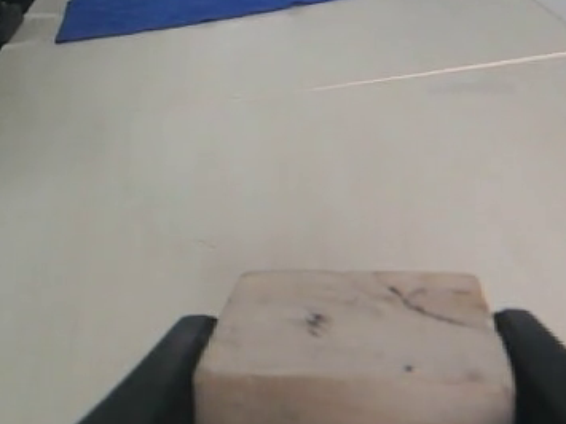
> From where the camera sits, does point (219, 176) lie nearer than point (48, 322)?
no
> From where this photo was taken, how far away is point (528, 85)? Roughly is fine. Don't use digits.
seventy-six centimetres
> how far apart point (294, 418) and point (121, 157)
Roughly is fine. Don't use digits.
sixty-five centimetres
